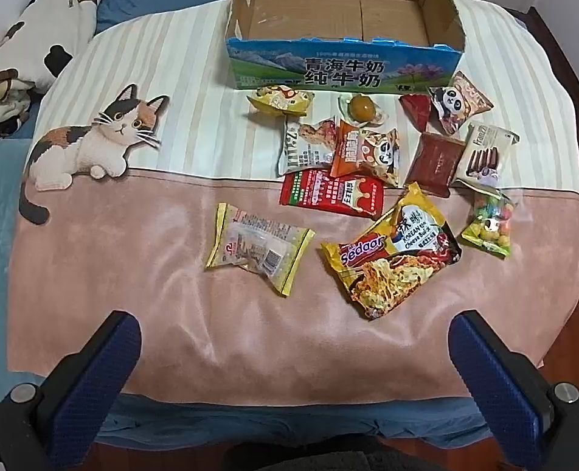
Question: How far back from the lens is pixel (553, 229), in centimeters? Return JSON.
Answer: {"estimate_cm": 45}

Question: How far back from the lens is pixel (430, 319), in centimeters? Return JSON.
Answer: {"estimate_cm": 43}

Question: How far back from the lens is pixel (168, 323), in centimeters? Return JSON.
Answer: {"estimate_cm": 44}

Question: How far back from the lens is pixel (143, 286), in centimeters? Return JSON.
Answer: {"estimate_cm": 44}

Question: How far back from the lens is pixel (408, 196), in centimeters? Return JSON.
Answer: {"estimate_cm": 47}

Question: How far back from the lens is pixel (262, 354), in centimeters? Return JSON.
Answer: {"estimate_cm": 44}

